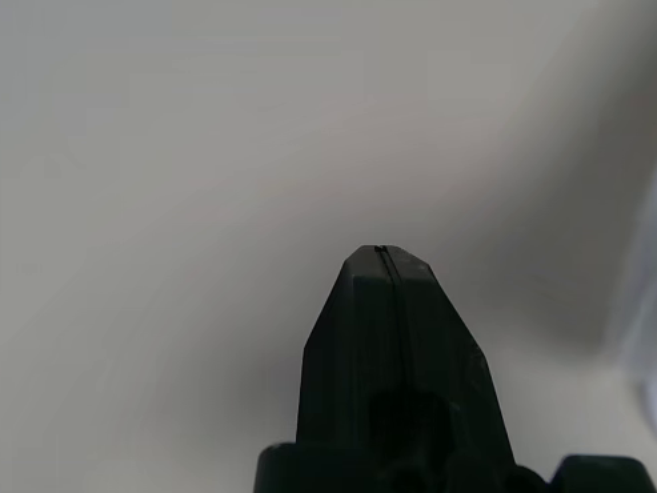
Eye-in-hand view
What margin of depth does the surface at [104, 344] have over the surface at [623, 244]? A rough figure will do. 28 millimeters, approximately.
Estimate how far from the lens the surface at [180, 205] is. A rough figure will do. 161 millimeters.
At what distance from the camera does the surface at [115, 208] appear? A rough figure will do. That's 167 millimeters.
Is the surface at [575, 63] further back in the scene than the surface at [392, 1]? no
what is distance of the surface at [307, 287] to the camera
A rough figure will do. Close to 144 millimeters.
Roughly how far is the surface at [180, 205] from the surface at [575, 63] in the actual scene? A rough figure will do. About 121 millimeters.
